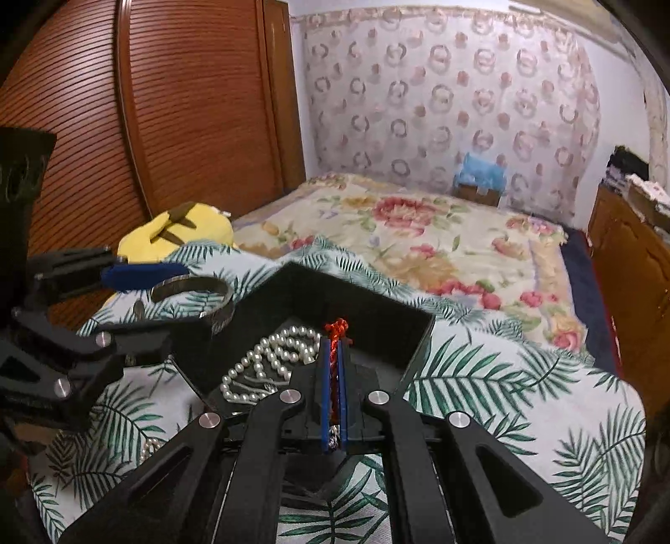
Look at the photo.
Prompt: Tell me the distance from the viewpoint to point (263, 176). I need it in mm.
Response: It's 1166 millimetres away.

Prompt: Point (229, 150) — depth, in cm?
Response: The camera is 94.0 centimetres from point (229, 150).

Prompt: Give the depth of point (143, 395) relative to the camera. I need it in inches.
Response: Its depth is about 6.9 inches.

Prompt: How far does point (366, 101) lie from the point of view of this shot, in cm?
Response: Estimated at 161.9 centimetres.

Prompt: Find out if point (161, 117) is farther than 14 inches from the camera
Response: yes

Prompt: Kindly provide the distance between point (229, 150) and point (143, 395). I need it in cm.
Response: Best guess: 105.6 centimetres.

